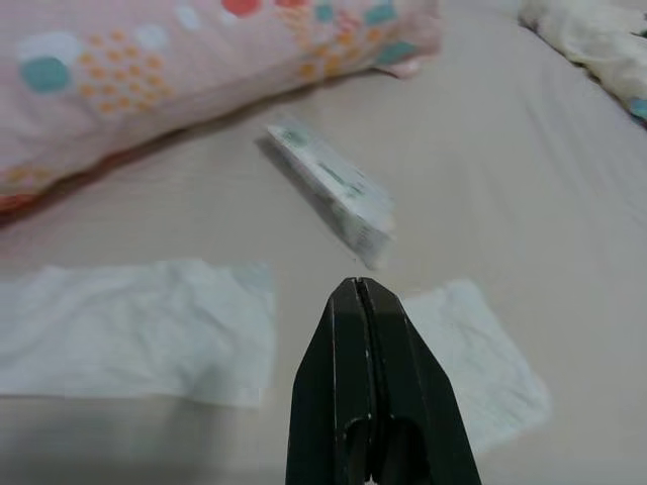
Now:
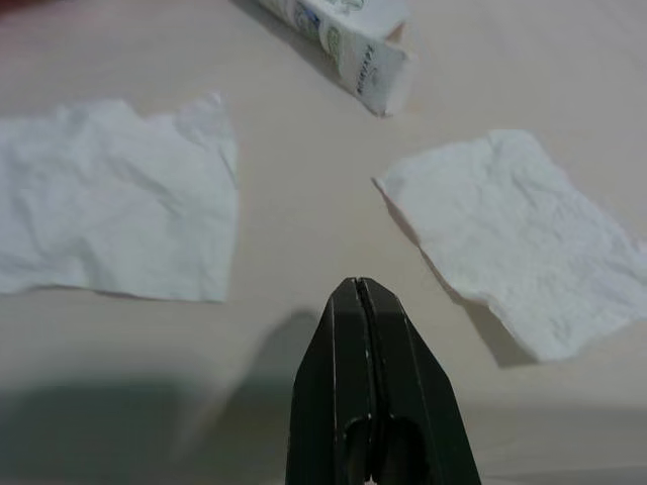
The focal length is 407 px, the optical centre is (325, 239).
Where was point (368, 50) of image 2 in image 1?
[364, 229]
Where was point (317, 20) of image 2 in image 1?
[331, 201]
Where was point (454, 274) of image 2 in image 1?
hidden
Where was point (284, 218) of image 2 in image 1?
hidden
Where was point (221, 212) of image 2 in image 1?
[263, 346]
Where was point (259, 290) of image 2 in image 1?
[285, 402]
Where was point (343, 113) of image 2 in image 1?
[345, 267]
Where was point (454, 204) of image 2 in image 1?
hidden
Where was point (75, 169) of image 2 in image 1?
[173, 312]
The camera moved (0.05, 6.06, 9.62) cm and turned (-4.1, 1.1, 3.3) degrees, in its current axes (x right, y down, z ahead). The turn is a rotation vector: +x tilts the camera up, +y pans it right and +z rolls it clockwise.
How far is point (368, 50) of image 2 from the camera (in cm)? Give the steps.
Match in image 1: (364, 229)
Lens distortion: small
With the camera's turn undone = (364, 229) rotated by (4.1, -1.1, -3.3) degrees = (355, 198)
Parallax in y = 198 - 50 = 148 px
Pixels from centre = 198 - 239 = -41 px
Depth = (focal length * move down - pixels from centre * move ahead) / parallax = (407 * 6.06 - (-41) * 9.62) / 148 = (2466.42 - (-394.42)) / 148 = 2860.84 / 148 = 19.3 cm
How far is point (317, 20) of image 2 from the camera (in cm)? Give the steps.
Match in image 1: (331, 201)
Lens distortion: small
With the camera's turn undone = (331, 201) rotated by (4.1, -1.1, -3.3) degrees = (320, 171)
Parallax in y = 171 - 20 = 151 px
Pixels from centre = 171 - 239 = -68 px
Depth = (focal length * move down - pixels from centre * move ahead) / parallax = (407 * 6.06 - (-68) * 9.62) / 151 = (2466.42 - (-654.16)) / 151 = 3120.58 / 151 = 20.7 cm
